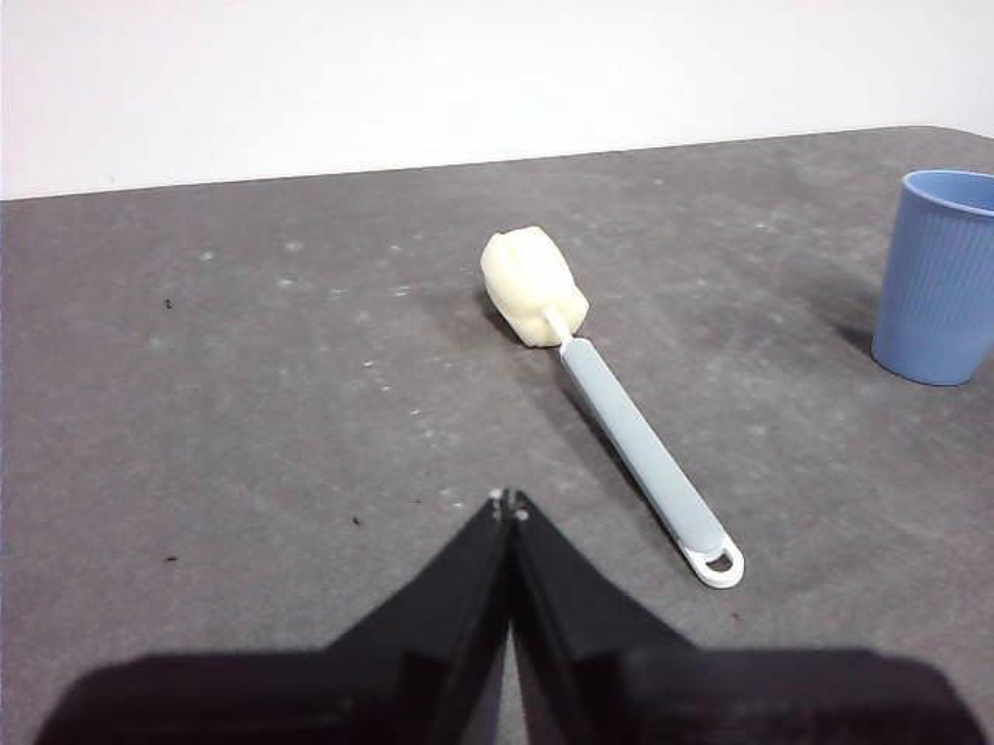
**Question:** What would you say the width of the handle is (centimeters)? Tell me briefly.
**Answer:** Around 1.9 centimeters across.

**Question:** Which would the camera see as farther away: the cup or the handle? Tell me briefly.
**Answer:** The cup is further away.

